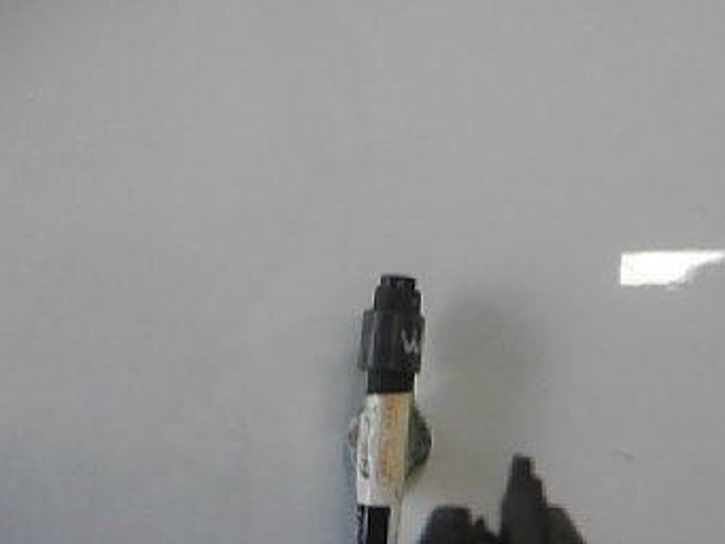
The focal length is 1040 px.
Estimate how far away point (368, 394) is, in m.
0.37
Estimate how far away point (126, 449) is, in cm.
38.5
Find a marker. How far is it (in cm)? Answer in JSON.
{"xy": [388, 434], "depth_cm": 36.2}
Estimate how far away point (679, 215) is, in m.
0.38
